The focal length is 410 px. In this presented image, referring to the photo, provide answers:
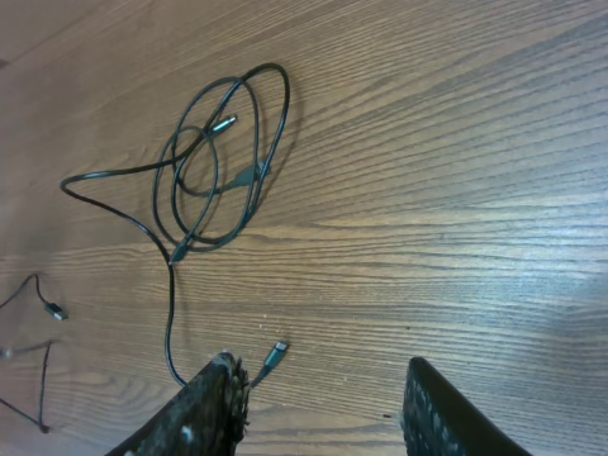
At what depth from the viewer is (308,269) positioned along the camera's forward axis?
37.2cm

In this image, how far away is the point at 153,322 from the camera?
48.4cm

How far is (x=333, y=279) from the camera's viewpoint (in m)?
0.356

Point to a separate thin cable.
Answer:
(48, 308)

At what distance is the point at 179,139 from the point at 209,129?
53 mm

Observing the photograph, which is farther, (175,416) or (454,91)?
(454,91)

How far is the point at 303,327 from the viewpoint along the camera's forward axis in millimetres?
368

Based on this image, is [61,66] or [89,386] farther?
[61,66]

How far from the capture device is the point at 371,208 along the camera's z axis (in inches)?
13.50

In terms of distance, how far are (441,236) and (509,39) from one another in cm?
15.5

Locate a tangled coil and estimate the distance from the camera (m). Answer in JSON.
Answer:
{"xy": [265, 165], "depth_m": 0.408}

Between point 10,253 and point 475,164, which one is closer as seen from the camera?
point 475,164

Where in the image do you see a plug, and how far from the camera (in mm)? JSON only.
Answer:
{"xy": [272, 352], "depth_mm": 381}

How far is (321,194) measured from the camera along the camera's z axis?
0.374 m

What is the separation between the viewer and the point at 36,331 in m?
0.636

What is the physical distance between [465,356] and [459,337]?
0.045 ft

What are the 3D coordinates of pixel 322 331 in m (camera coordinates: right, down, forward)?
(0.017, 0.089, 0.356)

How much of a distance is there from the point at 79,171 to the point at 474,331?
1.917ft

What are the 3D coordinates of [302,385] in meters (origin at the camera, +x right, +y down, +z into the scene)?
(-0.001, 0.138, 0.361)

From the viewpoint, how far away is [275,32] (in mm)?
431
